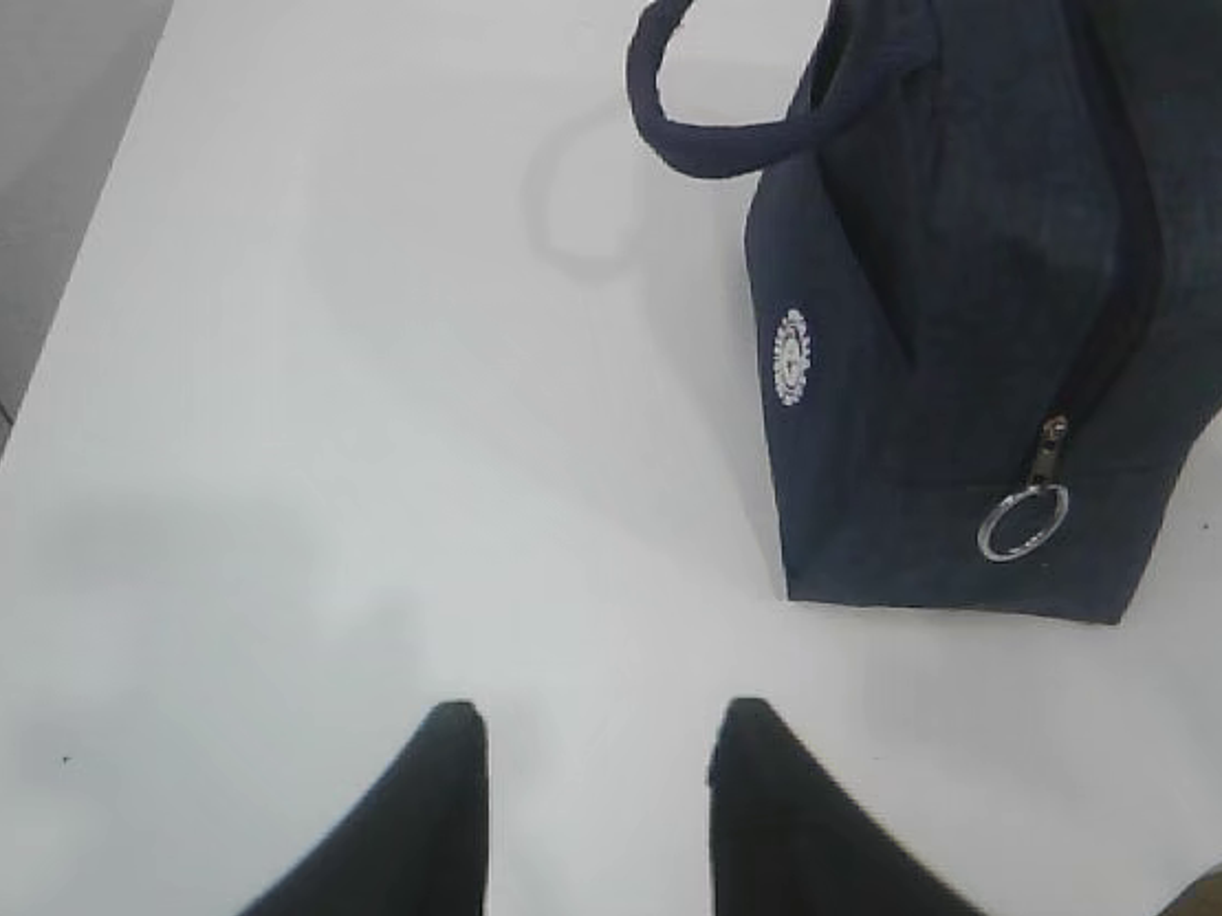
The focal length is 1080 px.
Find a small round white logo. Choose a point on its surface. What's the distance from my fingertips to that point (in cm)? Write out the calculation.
Where the fingertips would meet: pixel (603, 812), depth ≈ 12.0 cm
Small round white logo: pixel (793, 355), depth ≈ 39.1 cm
Ahead = object depth − fingertip depth = 39.1 − 12.0 = 27.1 cm
Right of the fingertips ≈ 7.5 cm
Down from the fingertips ≈ -8.5 cm
Total distance = √(ahead² + right² + down²) = √(27.1² + 7.5² + (-8.5)²) = 29.4 cm
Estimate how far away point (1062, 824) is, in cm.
34.4
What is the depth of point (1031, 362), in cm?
30.5
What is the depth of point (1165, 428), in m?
0.32
